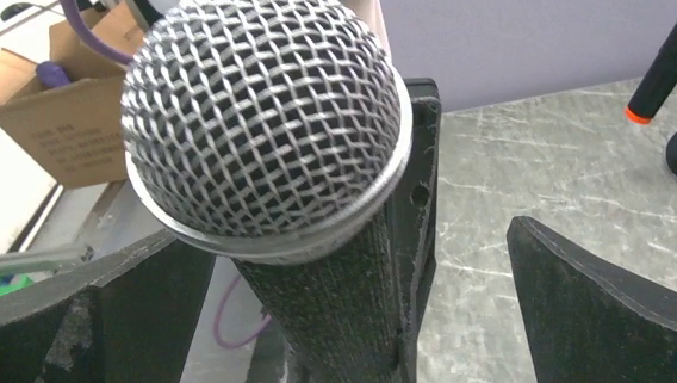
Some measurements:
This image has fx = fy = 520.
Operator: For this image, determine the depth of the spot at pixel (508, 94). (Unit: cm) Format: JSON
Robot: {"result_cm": 86.7}
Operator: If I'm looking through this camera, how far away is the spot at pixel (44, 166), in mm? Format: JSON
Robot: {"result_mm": 1111}
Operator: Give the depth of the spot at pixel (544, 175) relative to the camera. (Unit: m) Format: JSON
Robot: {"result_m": 0.700}
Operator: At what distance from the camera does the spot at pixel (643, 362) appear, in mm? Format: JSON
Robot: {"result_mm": 69}
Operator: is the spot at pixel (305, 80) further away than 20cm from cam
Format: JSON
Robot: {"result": false}
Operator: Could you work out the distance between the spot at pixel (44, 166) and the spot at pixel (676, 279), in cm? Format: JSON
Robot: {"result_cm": 113.7}
